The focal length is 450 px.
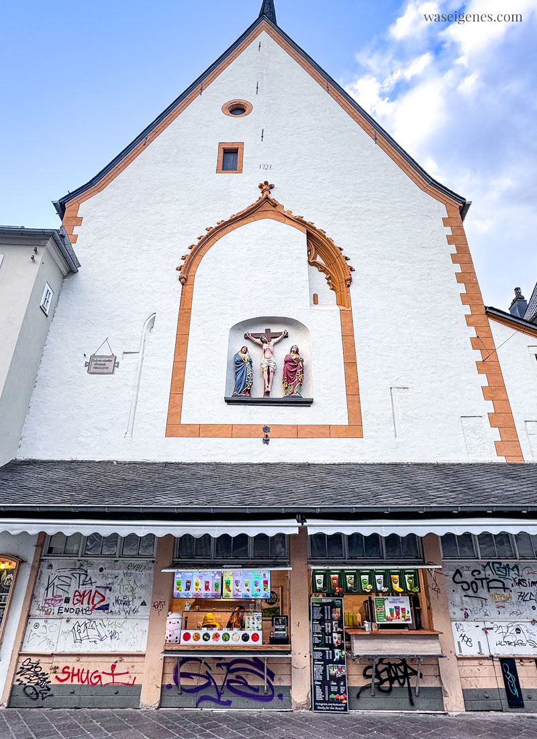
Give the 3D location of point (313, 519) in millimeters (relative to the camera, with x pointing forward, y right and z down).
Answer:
(5535, 552, 1827)

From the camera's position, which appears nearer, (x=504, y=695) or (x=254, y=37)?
(x=504, y=695)

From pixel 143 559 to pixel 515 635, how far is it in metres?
5.37

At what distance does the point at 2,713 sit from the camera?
5816 mm

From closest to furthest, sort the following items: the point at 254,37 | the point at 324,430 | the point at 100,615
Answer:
the point at 100,615
the point at 324,430
the point at 254,37

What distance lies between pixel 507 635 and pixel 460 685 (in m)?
0.95

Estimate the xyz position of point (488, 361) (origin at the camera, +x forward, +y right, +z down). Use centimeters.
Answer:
(832, 402, -15)

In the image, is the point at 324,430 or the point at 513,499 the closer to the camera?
the point at 513,499

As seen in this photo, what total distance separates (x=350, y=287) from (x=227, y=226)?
293 cm

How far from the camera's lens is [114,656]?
20.5ft

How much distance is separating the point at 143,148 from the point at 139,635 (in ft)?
32.7

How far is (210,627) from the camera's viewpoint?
6484mm

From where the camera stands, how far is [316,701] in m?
5.99

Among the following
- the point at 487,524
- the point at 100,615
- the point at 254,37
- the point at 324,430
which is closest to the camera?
the point at 487,524

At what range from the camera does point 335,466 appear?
7.38 m

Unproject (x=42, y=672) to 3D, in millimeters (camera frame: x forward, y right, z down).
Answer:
(6168, -3066, 4113)

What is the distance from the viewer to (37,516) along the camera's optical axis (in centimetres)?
561

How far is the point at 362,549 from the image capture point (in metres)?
6.83

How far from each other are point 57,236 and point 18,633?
643 cm

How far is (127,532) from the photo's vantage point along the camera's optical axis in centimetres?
544

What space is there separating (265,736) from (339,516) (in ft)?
8.16

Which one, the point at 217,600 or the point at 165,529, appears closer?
the point at 165,529

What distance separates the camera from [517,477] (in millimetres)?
6766
